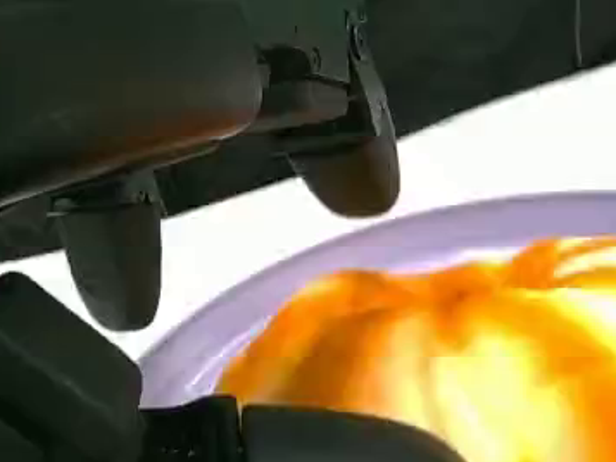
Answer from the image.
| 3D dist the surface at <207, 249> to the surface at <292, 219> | 54 mm |
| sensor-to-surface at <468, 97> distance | 724 mm |
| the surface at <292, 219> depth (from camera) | 414 mm |
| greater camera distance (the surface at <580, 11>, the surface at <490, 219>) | The surface at <580, 11> |
